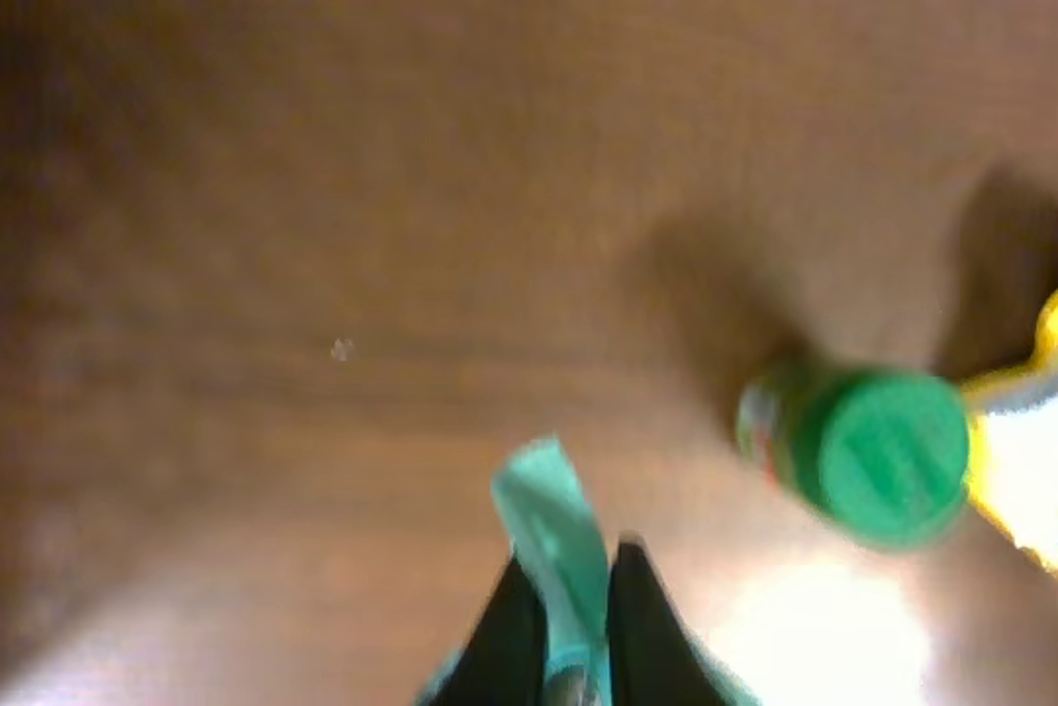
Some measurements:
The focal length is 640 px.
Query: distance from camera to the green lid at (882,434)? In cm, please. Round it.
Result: 22 centimeters
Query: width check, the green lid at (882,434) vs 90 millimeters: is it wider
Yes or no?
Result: no
